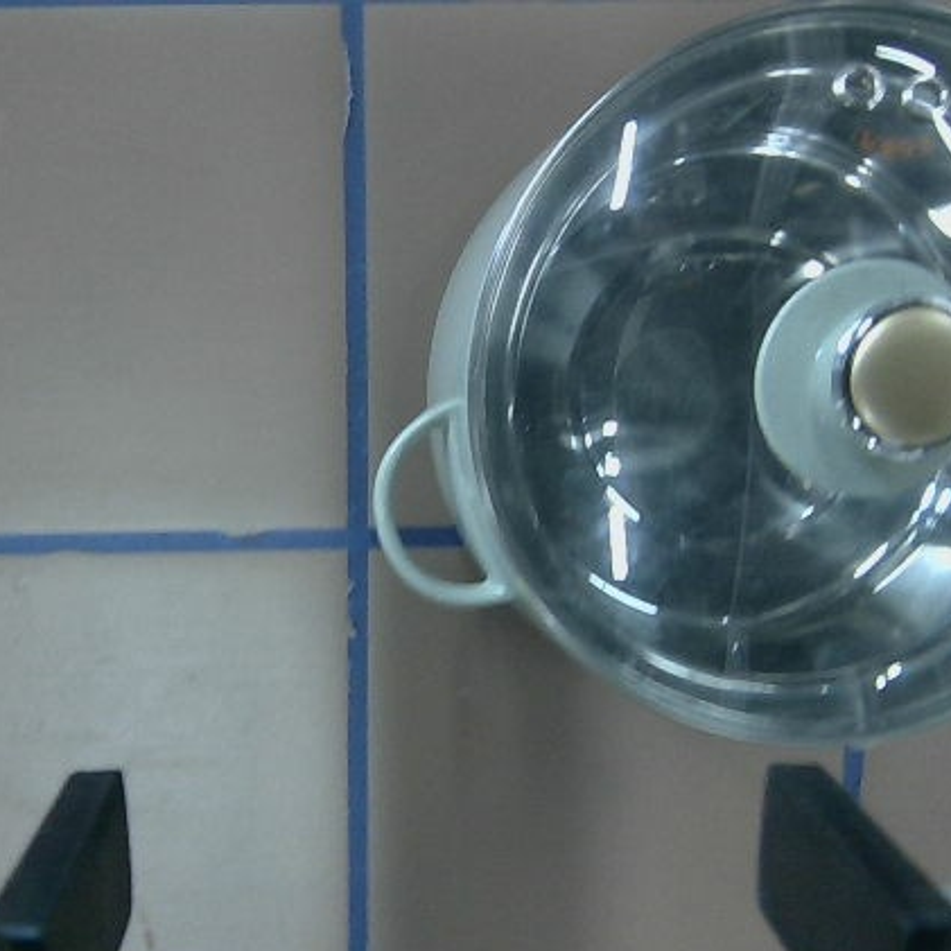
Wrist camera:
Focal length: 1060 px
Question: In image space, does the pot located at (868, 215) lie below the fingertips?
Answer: No.

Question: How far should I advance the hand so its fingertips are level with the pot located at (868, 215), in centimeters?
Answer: Approximately 26.4 centimeters.

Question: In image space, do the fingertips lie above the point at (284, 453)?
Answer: No.

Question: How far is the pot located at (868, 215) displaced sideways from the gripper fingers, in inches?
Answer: I'd say 6.6 inches to the right.

